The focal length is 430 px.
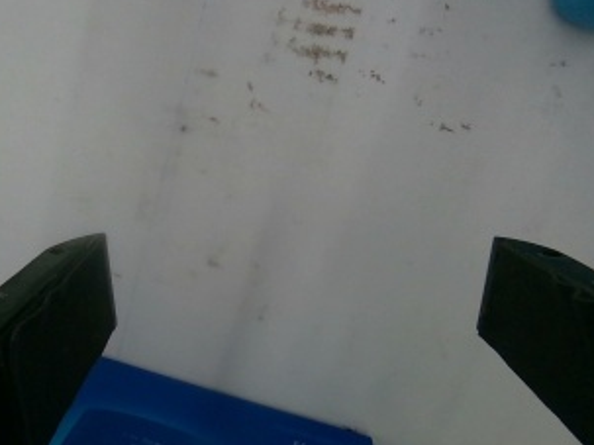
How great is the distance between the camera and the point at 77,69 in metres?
0.22

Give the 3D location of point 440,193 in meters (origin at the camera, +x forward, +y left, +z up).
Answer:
(0.234, -0.075, 0.016)

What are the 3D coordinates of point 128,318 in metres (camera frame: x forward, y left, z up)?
(0.246, 0.102, -0.058)

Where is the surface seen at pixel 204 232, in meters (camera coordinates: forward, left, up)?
(0.237, 0.052, -0.006)

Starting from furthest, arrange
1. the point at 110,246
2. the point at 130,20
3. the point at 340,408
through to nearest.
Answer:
the point at 340,408, the point at 110,246, the point at 130,20

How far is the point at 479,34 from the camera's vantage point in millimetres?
219

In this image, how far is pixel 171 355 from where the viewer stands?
0.25 metres

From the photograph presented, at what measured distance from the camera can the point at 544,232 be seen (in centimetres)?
23.9

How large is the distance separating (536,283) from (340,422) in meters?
0.21

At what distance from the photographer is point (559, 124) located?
8.98 inches

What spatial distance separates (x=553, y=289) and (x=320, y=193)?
160 millimetres

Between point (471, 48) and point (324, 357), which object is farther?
point (324, 357)

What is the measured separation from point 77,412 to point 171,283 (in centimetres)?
8.2

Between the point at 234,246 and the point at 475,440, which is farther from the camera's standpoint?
the point at 475,440

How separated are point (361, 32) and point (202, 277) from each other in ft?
0.51

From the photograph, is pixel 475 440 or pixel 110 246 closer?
pixel 110 246

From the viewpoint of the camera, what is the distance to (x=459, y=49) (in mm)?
220

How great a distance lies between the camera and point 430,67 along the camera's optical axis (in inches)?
8.71

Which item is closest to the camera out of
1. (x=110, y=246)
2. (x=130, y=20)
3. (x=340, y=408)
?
(x=130, y=20)

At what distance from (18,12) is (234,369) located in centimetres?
23.3

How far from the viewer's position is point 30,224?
0.771 feet

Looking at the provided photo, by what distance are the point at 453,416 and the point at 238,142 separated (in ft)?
0.67

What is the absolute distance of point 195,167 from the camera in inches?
9.03
